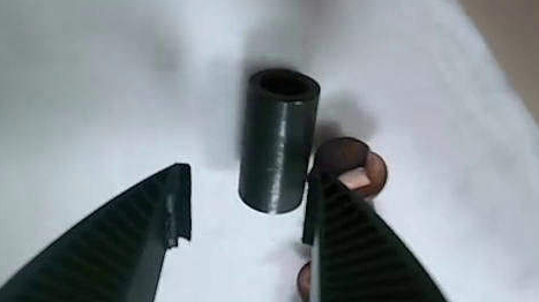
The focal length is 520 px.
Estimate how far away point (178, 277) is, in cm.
16.2
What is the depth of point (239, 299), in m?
0.166
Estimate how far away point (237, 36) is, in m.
0.123
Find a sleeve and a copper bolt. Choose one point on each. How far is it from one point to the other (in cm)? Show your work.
Sleeve: pixel (281, 141), depth: about 11.8 cm
Copper bolt: pixel (349, 165), depth: about 13.2 cm
Gap in the image plane: about 2.0 cm
Depth gap = 13.2 - 11.8 = 1.4 cm
Distance = sqrt(gap in the image plane^2 + depth gap^2) = sqrt(2.0^2 + 1.4^2) = 2.4 cm
